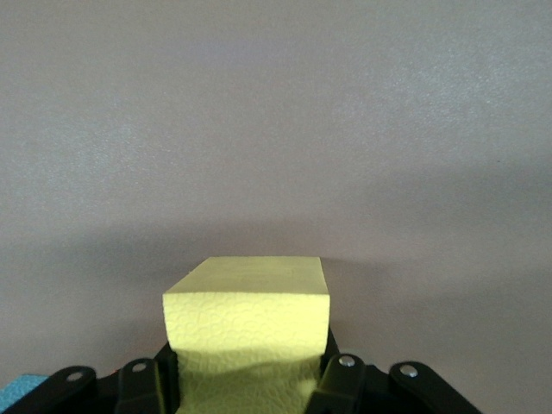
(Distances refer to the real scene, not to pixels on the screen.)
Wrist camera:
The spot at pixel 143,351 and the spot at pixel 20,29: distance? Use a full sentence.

The distance of the spot at pixel 143,351 from the spot at pixel 20,29 is about 0.190 meters.

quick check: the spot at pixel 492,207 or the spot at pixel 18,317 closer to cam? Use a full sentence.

Of the spot at pixel 18,317 and the spot at pixel 492,207, the one nearer the lens is the spot at pixel 492,207.

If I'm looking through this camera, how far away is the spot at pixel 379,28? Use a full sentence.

The spot at pixel 379,28 has a depth from the camera of 0.163 meters.

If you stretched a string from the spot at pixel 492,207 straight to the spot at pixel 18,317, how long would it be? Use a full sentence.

The 3D distance between the spot at pixel 492,207 and the spot at pixel 18,317 comes to 0.272 meters.

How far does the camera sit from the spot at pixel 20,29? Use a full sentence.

The estimated depth of the spot at pixel 20,29 from the camera is 0.179 meters.

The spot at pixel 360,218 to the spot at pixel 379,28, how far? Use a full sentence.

The direct distance between the spot at pixel 360,218 and the spot at pixel 379,28 works out to 0.095 meters.

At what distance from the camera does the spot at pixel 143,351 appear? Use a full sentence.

In this image, the depth of the spot at pixel 143,351 is roughly 0.192 meters.

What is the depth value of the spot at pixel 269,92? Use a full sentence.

Along the camera's viewing axis, the spot at pixel 269,92 is 0.171 meters out.

